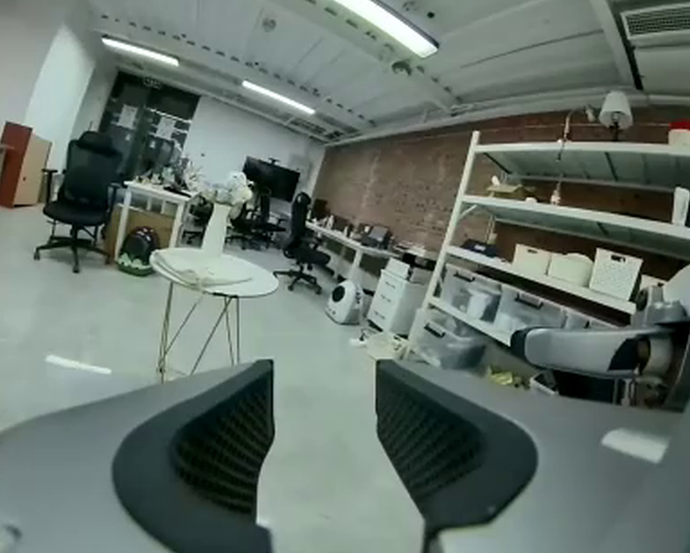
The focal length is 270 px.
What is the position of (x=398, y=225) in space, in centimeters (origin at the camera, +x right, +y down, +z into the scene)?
(69.7, -65.9, 346.4)

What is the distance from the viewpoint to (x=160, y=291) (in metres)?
1.92

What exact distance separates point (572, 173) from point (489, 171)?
909 millimetres

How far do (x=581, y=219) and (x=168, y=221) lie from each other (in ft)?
10.36

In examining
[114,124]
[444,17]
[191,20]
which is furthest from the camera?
[114,124]

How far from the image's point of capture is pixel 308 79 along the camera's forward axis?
10.997 feet

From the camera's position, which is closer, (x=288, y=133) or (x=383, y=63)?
(x=383, y=63)

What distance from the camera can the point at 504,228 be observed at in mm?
2226

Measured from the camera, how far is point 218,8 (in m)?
1.90

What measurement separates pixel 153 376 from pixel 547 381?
2036 mm

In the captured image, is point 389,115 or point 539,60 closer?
point 539,60

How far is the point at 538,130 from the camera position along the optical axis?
2.02 meters

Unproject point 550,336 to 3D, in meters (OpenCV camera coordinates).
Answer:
(0.133, 0.043, 0.156)

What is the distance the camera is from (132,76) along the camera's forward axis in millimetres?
3350

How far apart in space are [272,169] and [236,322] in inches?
152.61

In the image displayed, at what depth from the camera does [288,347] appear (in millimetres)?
1907

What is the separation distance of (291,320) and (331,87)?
338.1cm

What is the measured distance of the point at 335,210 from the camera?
490.4 centimetres

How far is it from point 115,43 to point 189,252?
3.85 meters

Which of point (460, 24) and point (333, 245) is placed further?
point (333, 245)

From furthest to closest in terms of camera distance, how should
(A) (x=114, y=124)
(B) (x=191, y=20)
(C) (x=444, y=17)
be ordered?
(A) (x=114, y=124) → (B) (x=191, y=20) → (C) (x=444, y=17)

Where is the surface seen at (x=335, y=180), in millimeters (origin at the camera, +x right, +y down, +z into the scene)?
(-185, -1896, 5116)

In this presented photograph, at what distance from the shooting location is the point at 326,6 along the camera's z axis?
1752mm
